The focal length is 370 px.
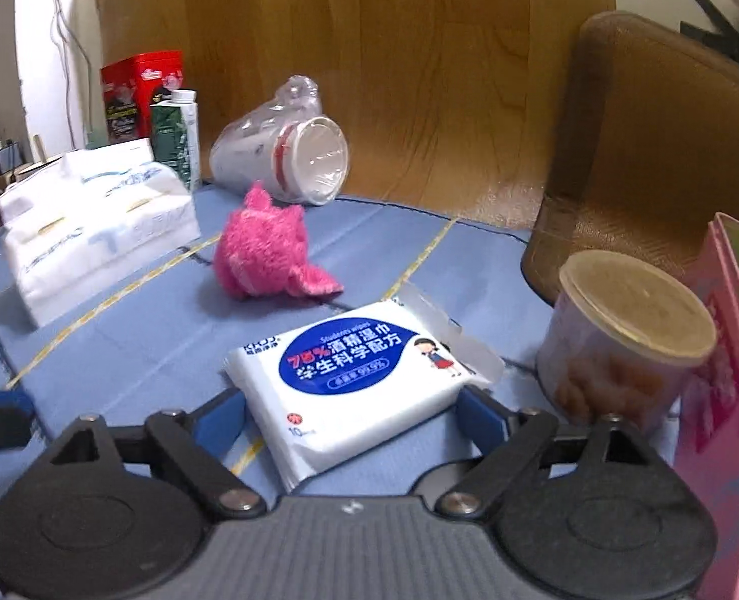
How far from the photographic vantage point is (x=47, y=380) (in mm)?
153

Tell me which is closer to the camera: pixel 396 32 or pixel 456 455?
pixel 456 455

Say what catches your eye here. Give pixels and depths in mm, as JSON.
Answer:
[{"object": "pink plush toy", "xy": [267, 255], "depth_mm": 192}, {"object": "lidded snack cup", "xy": [626, 342], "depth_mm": 118}, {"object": "blue label", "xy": [355, 378], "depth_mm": 149}]

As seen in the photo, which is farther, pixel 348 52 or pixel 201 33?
pixel 201 33

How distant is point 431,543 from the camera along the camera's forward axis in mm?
47

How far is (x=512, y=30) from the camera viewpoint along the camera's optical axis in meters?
0.28

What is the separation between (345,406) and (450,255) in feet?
0.56

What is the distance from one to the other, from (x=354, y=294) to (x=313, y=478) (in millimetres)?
122

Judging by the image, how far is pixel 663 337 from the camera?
116 millimetres

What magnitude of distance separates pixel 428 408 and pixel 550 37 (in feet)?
1.16

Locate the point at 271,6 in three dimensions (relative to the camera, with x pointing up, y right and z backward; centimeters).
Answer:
(35.9, -11.3, -33.9)

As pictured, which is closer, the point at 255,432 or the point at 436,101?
the point at 255,432

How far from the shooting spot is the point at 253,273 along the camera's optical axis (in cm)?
19.4

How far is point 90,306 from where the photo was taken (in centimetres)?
20.4

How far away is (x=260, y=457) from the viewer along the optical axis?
0.13 m

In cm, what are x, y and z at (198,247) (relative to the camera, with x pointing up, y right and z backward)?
(4.2, -13.4, -27.2)

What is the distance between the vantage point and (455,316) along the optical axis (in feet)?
0.70

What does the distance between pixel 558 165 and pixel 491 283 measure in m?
0.17
